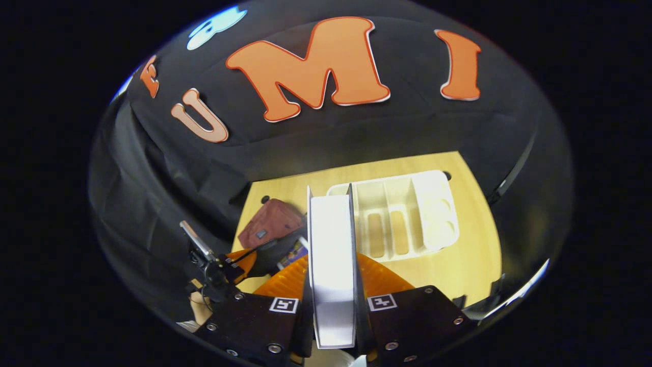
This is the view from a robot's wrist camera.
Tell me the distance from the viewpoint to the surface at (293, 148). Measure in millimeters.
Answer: Around 575 mm.
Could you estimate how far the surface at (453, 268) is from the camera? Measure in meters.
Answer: It's about 0.34 m away.
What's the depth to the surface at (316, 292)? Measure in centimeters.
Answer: Looks like 9 cm.
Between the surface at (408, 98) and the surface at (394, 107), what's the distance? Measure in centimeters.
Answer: ~5 cm
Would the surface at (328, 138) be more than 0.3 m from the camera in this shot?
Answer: yes
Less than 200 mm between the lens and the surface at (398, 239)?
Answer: no
